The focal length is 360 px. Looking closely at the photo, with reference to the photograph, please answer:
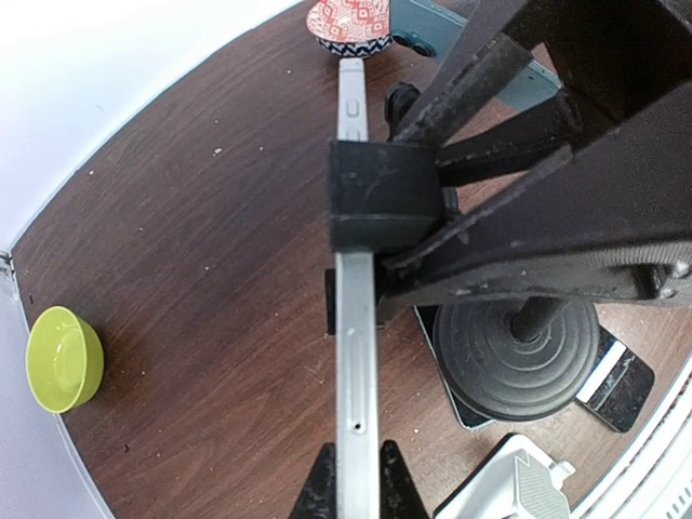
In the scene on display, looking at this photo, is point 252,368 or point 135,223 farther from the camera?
point 135,223

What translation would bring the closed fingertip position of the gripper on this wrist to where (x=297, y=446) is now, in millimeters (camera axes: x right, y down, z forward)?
(-52, 101, 199)

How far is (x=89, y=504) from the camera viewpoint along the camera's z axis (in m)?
0.31

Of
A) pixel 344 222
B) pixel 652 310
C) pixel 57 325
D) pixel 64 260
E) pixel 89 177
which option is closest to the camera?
pixel 344 222

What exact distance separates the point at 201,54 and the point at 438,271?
0.56 metres

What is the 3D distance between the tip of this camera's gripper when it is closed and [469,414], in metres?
0.22

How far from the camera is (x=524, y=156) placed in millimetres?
93

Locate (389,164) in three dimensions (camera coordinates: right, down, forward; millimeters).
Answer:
(7, -22, 74)

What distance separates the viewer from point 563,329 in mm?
197

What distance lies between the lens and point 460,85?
69mm

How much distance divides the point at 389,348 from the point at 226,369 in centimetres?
15.2

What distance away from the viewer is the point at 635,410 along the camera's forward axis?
255mm

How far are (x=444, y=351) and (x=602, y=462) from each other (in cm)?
23.0

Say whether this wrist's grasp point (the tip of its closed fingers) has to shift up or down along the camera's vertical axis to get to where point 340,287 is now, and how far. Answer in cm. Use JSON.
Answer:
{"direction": "up", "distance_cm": 5.0}

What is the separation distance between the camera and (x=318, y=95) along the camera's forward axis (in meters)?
0.39

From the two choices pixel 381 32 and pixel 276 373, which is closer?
pixel 276 373

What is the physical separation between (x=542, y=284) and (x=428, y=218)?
0.03m

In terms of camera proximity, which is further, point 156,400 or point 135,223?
point 135,223

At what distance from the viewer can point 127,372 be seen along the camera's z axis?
32.5 cm

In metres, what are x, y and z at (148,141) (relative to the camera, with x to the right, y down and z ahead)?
(-0.274, -0.171, 0.408)

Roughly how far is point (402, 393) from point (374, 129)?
26.8 cm

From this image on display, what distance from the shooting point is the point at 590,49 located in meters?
0.06

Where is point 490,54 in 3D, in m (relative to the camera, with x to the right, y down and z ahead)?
(0.027, -0.044, 0.062)

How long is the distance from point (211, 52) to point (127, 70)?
130 mm

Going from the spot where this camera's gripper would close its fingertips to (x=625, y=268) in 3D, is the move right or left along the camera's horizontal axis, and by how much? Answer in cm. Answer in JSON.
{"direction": "right", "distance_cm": 5.9}

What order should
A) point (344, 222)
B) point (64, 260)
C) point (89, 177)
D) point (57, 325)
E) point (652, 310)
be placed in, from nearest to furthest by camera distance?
point (344, 222) → point (652, 310) → point (57, 325) → point (64, 260) → point (89, 177)

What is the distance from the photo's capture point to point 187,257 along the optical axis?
1.157ft
